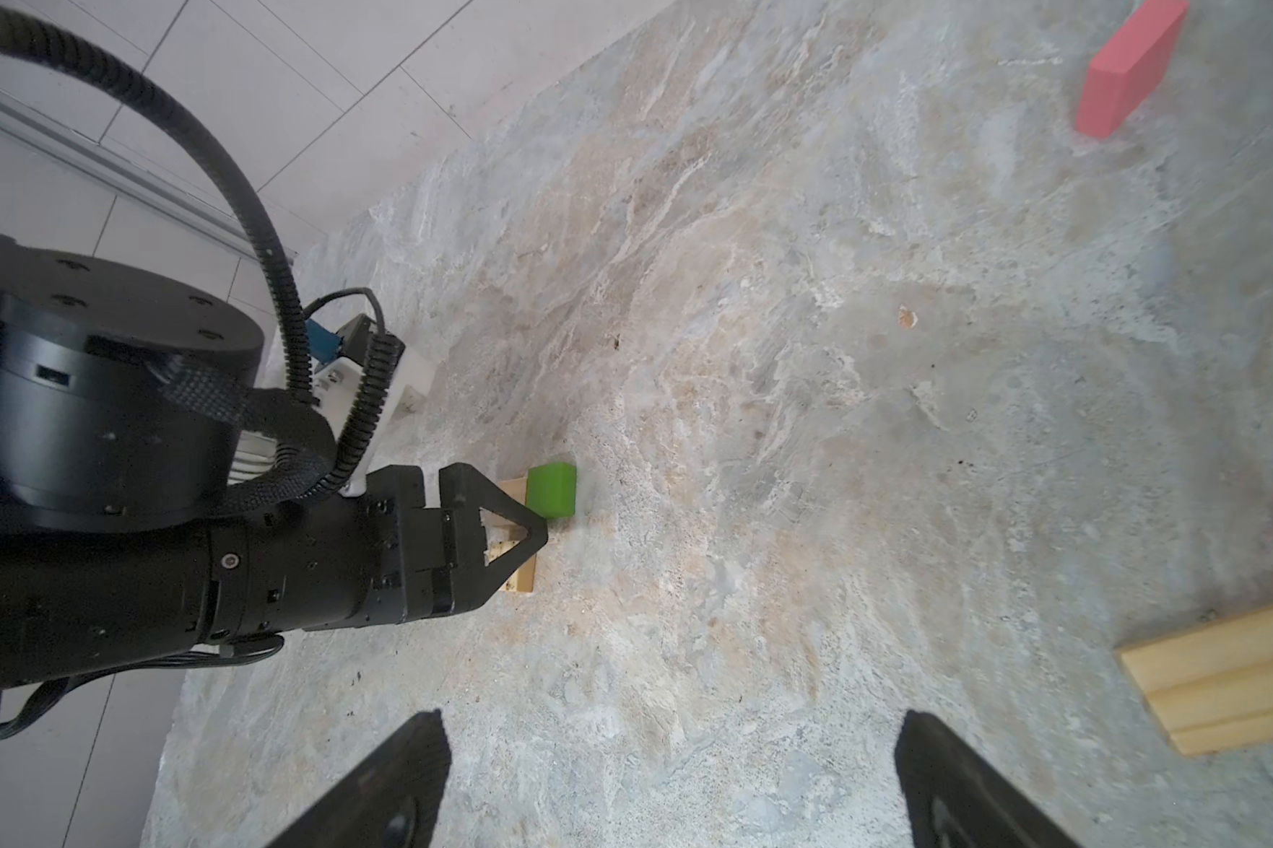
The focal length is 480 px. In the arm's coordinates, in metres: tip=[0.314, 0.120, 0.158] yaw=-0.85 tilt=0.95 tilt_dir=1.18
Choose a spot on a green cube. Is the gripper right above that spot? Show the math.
Green cube: at (551, 491)
Where the gripper would land: (838, 690)
Error right in the image ≈ -0.160 m
Error up in the image ≈ 0.104 m
Image right, in the arm's axes = (cos(yaw), sin(yaw)) = (cos(-0.85), sin(-0.85)) = (0.660, -0.751)
Image up, in the arm's axes = (-sin(yaw), cos(yaw)) = (0.751, 0.660)
Move = error right · image right + error up · image up = -0.160 · (0.660, -0.751) + 0.104 · (0.751, 0.660) = (-0.027, 0.189) m
Goal = tip + move = (0.314, 0.120) + (-0.027, 0.189) = (0.287, 0.309) m
Distance to move = √((-0.027)² + 0.189²) = 0.191 m
Lined up (within 0.02 m)? 0.191 ≥ 0.02, so no
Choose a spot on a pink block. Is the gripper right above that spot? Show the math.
Pink block: at (1128, 64)
Where the gripper would land: (838, 690)
Error right in the image ≈ 0.141 m
Error up in the image ≈ 0.209 m
Image right, in the arm's axes = (cos(yaw), sin(yaw)) = (cos(-0.85), sin(-0.85)) = (0.660, -0.751)
Image up, in the arm's axes = (-sin(yaw), cos(yaw)) = (0.751, 0.660)
Move = error right · image right + error up · image up = 0.141 · (0.660, -0.751) + 0.209 · (0.751, 0.660) = (0.250, 0.032) m
Goal = tip + move = (0.314, 0.120) + (0.250, 0.032) = (0.564, 0.152) m
Distance to move = √(0.250² + 0.032²) = 0.252 m
Lined up (within 0.02 m)? 0.252 ≥ 0.02, so no
